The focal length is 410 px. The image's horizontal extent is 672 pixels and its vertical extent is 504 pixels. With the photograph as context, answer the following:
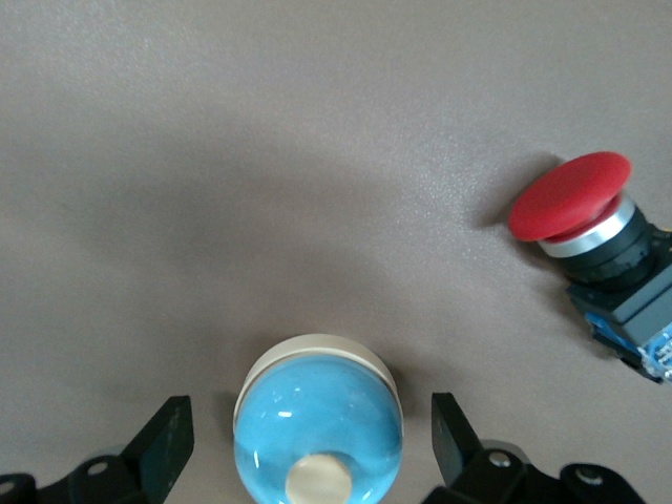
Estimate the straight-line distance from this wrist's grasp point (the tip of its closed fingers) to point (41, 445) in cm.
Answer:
11.2

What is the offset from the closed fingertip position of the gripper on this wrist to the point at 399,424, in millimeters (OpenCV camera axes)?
(31, -4, -32)

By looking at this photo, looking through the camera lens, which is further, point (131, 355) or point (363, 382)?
point (131, 355)

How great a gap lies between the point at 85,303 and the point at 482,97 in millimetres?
166

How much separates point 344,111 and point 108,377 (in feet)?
0.448

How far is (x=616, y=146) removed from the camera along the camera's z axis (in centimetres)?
14.4

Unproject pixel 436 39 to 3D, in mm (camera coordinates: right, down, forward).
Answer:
(34, -74, 139)

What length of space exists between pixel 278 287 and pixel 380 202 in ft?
0.161

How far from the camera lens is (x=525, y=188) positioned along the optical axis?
14.6 centimetres

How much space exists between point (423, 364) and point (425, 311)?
21 mm

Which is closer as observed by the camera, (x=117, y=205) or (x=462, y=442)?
(x=462, y=442)

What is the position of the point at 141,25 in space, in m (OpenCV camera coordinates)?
(-0.068, -0.079, 0.140)

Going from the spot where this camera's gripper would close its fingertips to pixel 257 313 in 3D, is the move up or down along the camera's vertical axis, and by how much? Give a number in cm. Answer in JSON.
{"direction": "up", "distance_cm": 3.7}

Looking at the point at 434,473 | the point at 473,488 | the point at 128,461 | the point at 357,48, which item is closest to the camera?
the point at 473,488

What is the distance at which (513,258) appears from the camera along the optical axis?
0.150 metres

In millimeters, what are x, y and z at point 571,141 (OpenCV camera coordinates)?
(83, -40, 143)

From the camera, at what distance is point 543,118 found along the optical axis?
142mm

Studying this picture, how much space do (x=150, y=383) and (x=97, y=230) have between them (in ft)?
0.205

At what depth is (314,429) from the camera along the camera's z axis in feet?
0.383

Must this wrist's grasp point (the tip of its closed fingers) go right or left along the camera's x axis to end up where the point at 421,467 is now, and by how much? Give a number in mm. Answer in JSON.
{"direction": "right", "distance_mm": 44}

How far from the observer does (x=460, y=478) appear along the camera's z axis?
9.6 centimetres

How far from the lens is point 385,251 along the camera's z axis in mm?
150

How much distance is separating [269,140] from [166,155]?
3.8 cm

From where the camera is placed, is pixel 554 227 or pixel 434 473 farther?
pixel 434 473

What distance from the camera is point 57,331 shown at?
157 millimetres

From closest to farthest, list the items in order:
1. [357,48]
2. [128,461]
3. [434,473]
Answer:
1. [128,461]
2. [357,48]
3. [434,473]

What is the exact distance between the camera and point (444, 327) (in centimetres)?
15.4
